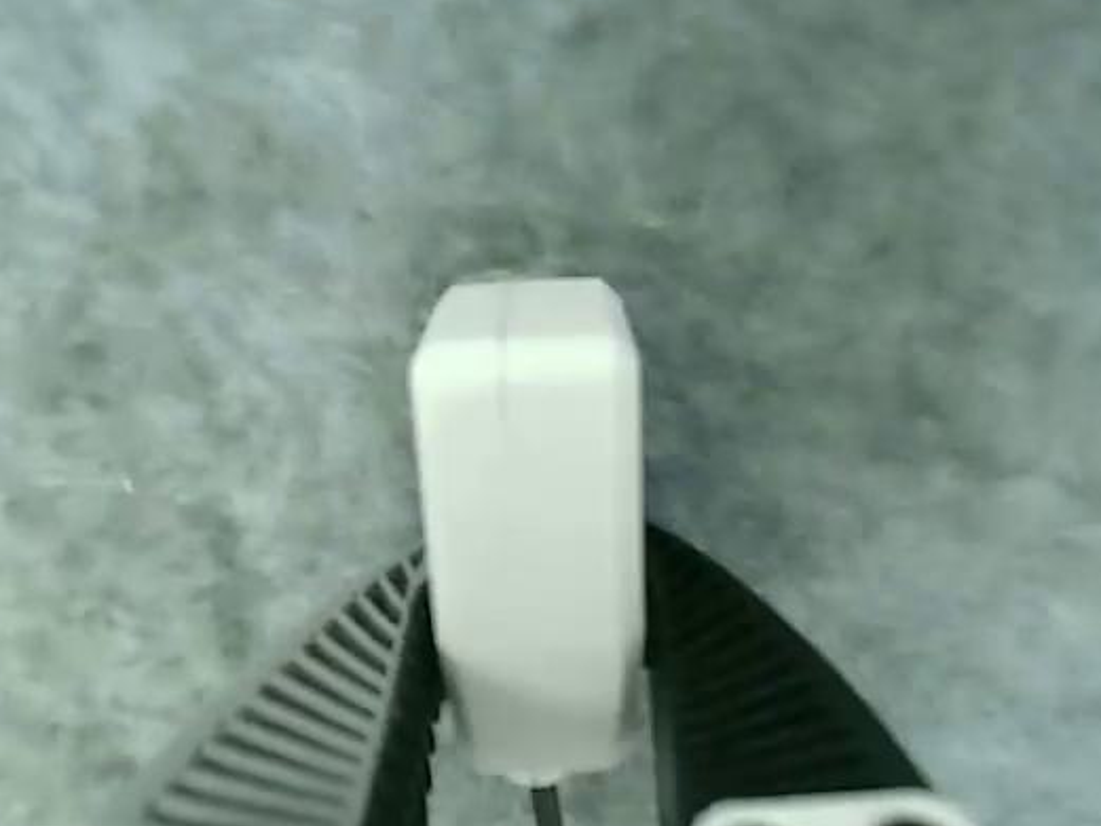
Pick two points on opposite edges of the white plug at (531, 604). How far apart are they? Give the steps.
Physical size ≈ 5.5 cm
Edges: (523, 282), (536, 785)
Size in the image = √((536 - 523)² + (785 - 282)²) = 503 px
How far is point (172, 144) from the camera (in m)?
0.104
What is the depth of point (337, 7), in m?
0.101
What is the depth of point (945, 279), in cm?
11.3
